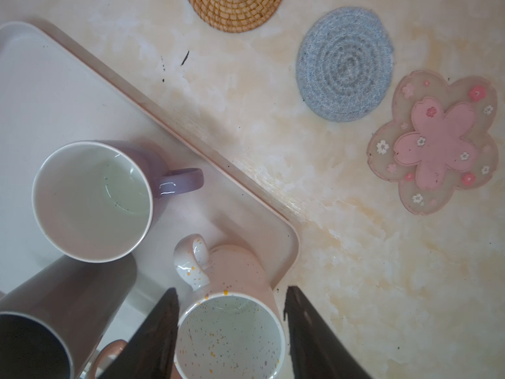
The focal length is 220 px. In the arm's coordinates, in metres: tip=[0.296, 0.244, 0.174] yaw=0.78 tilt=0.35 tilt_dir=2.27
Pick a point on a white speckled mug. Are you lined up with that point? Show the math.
White speckled mug: pixel (244, 348)
Where the gripper would land: (225, 204)
Error right in the picture ≈ 0.018 m
Error up in the picture ≈ -0.116 m
Picture right, in the arm's axes = (cos(yaw), sin(yaw)) = (cos(0.78), sin(0.78)) = (0.711, 0.703)
Picture up, in the arm's axes = (-sin(yaw), cos(yaw)) = (-0.703, 0.711)
Move = error right * picture right + error up * picture up = 0.018 * (0.711, 0.703) + (-0.116) * (-0.703, 0.711) = (0.094, -0.070) m
Target = tip + move = (0.296, 0.244) + (0.094, -0.070) = (0.390, 0.174) m
Length of the move = sqrt(0.094^2 + (-0.070)^2) = 0.117 m
Lined up (within 0.02 m)? 0.117 >= 0.02, so no
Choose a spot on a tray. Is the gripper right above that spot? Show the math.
Tray: pixel (36, 101)
Where the gripper would land: (225, 204)
Error right in the picture ≈ -0.199 m
Error up in the picture ≈ 0.106 m
Picture right, in the arm's axes = (cos(yaw), sin(yaw)) = (cos(0.78), sin(0.78)) = (0.711, 0.703)
Picture up, in the arm's axes = (-sin(yaw), cos(yaw)) = (-0.703, 0.711)
Move = error right * picture right + error up * picture up = -0.199 * (0.711, 0.703) + 0.106 * (-0.703, 0.711) = (-0.216, -0.065) m
Target = tip + move = (0.296, 0.244) + (-0.216, -0.065) = (0.080, 0.179) m
Length of the move = sqrt((-0.216)^2 + (-0.065)^2) = 0.226 m
Lined up (within 0.02 m)? 0.226 >= 0.02, so no
